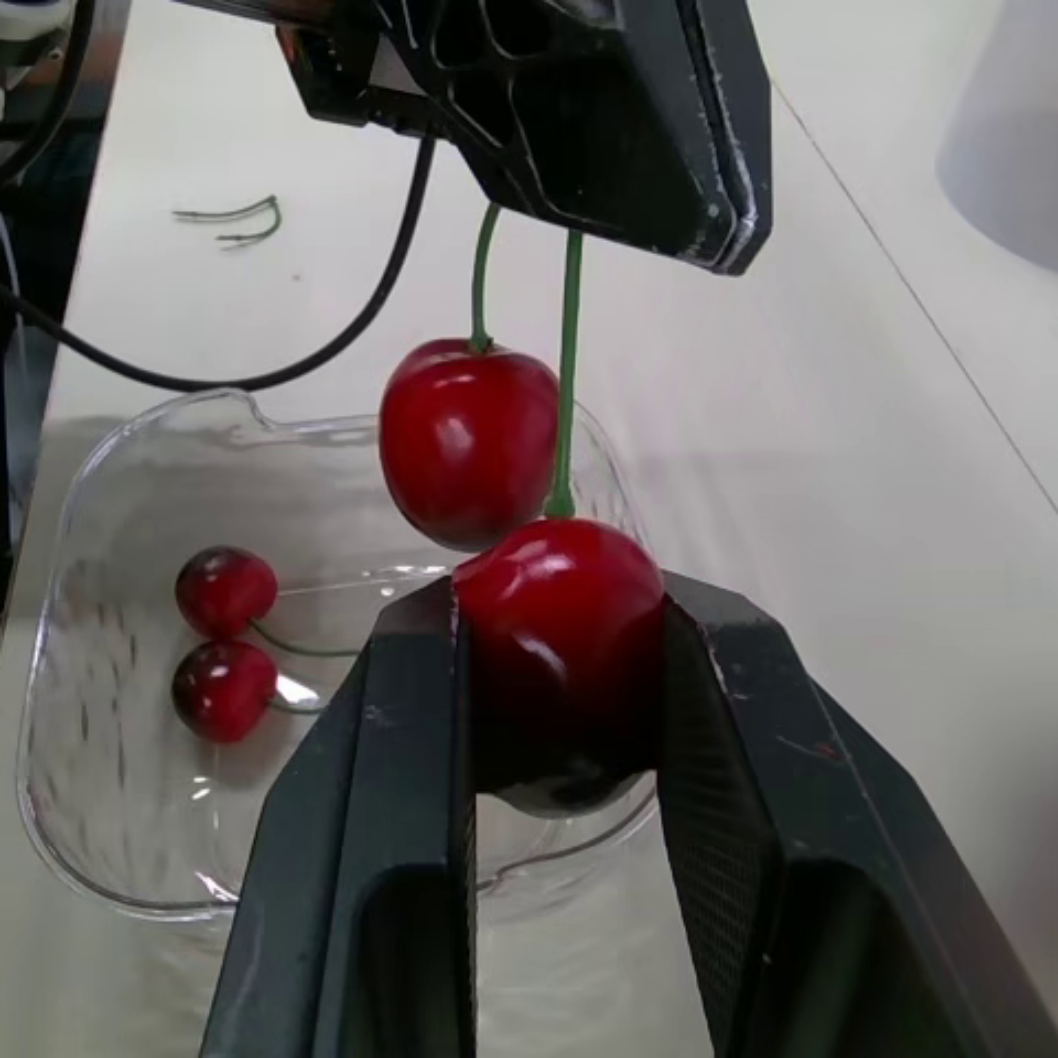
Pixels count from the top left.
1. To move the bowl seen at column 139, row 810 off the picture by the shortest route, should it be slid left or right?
left
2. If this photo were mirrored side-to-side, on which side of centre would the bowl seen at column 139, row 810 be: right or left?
right
